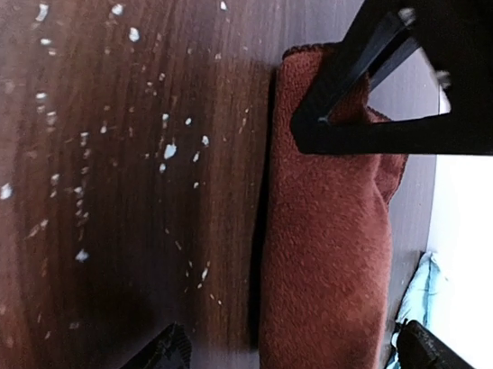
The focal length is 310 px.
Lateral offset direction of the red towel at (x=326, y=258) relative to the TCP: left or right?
right

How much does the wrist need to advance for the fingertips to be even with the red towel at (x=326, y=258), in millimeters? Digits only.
24

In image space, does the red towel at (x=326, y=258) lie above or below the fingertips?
above

